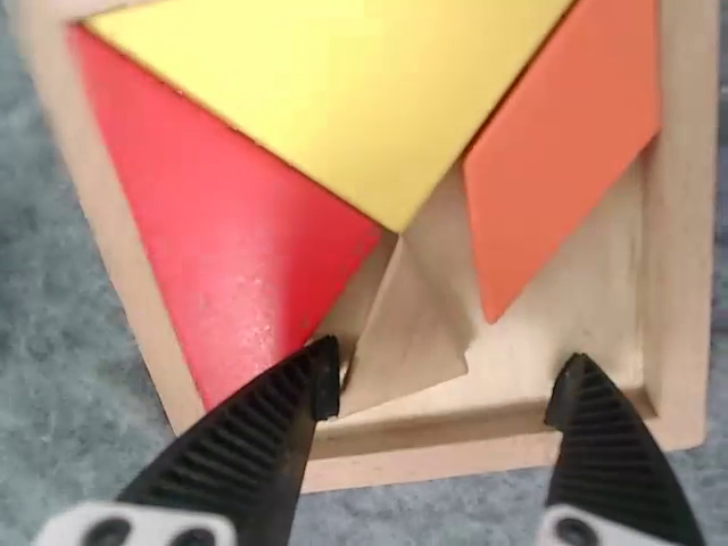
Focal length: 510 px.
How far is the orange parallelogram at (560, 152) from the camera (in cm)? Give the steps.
True span ≈ 2.6 cm
Endpoints: (499, 108), (608, 187)
Span in the image = √((608 - 499)² + (187 - 108)²) = 135 px
Depth = focal length · true span / span in the image = 510 · 2.6 / 135 = 9.8 cm
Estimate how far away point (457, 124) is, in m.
0.094
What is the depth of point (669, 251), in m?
0.103
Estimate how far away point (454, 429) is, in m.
0.122
